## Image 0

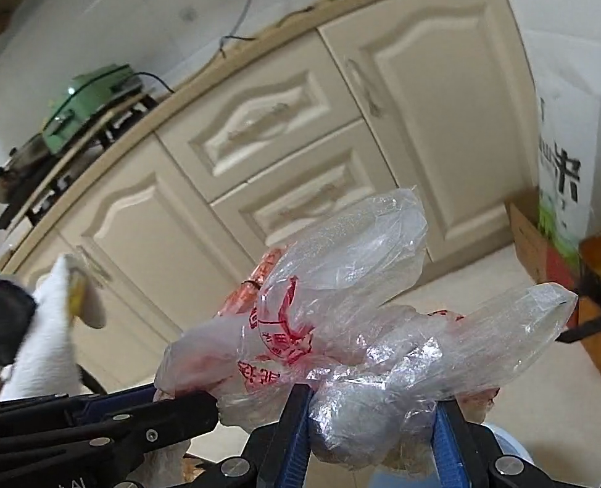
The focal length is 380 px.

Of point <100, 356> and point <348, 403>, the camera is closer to point <348, 403>.
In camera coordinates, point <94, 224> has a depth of 859 millimeters.
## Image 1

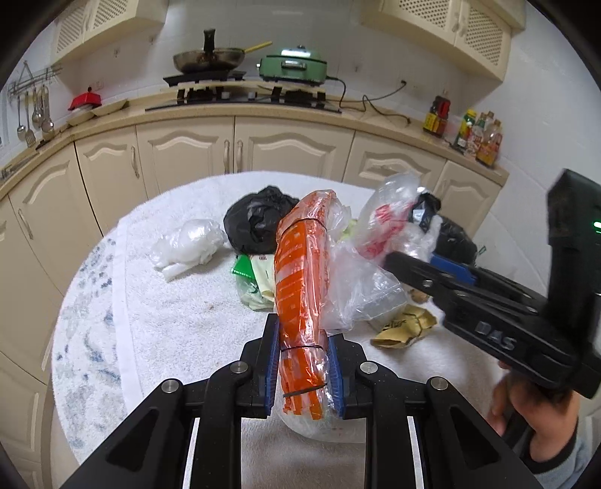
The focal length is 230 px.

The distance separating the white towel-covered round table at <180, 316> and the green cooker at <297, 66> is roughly 801 millimeters.
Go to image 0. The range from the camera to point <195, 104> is 725 millimeters.
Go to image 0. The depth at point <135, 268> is 935 millimeters.
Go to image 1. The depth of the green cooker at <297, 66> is 569 millimeters.
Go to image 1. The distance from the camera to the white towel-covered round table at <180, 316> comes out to 187 millimeters.
